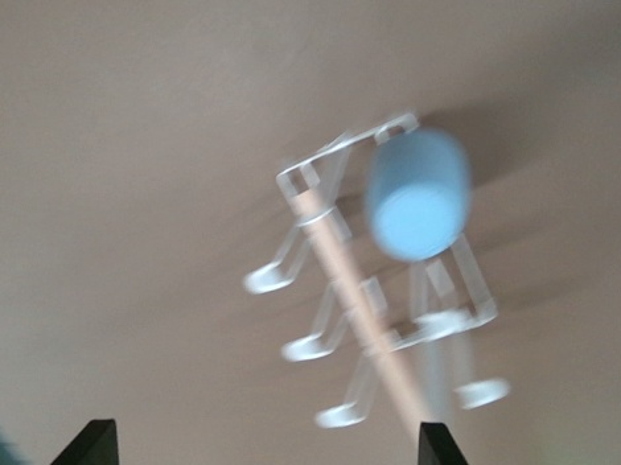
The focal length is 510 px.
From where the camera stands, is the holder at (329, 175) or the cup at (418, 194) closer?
Going with the cup.
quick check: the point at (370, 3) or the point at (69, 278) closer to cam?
I'd say the point at (370, 3).
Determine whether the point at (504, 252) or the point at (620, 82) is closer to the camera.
It's the point at (620, 82).
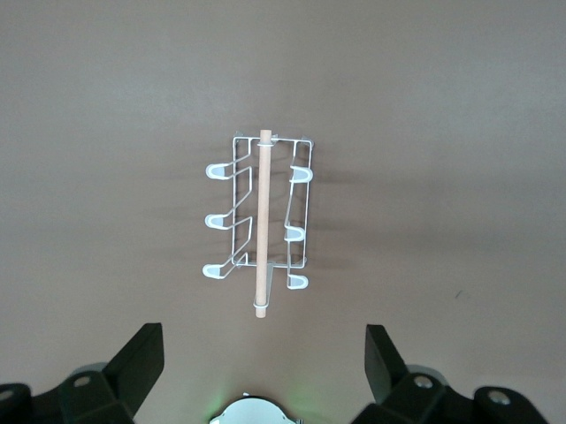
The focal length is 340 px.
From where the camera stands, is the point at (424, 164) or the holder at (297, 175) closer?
Going with the holder at (297, 175).
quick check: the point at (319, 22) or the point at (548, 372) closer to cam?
I'd say the point at (319, 22).
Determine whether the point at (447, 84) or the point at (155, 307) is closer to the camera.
It's the point at (447, 84).
